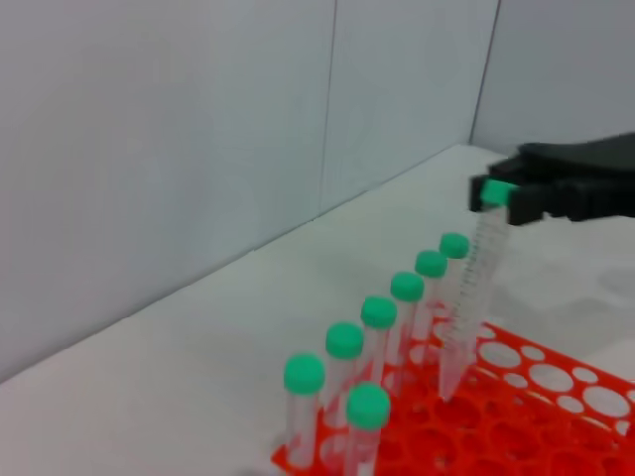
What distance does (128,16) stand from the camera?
0.414m

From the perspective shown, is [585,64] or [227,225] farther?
[585,64]

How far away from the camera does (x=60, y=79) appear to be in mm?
395

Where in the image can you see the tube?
(469, 297)

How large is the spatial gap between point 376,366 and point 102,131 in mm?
252

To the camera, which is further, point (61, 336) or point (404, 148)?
point (404, 148)

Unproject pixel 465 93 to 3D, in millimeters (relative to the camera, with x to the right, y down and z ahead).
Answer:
(224, -213, 878)

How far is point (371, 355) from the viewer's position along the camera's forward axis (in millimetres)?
370

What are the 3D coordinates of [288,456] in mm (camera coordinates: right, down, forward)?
(-12, 119, 335)

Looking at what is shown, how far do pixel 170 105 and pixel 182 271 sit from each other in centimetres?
16.0

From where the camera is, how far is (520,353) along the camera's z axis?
429 mm

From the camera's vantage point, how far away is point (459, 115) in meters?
0.893

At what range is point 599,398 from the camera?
0.465 meters

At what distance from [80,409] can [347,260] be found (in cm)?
29.6

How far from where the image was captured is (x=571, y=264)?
650 millimetres

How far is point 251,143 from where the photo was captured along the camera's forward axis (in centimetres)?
56.2

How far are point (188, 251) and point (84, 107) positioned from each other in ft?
0.577

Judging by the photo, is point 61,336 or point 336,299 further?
point 336,299
